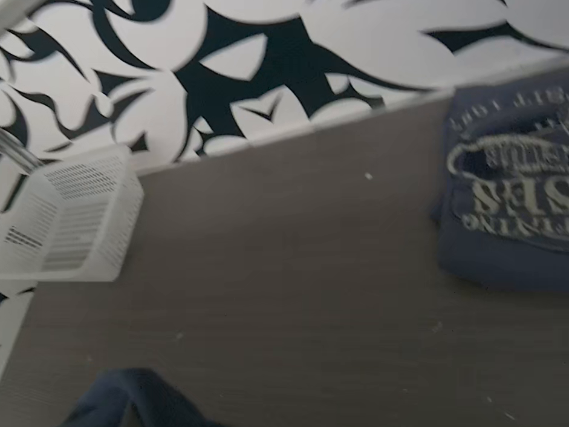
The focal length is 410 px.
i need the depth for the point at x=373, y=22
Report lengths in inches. 22.6
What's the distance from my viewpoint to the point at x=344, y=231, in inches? 23.3
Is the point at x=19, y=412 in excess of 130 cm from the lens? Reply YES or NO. NO
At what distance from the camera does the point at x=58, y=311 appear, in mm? 757
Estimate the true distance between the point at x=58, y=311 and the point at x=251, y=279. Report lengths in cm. 44.2
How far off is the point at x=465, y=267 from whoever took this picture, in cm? 48.5
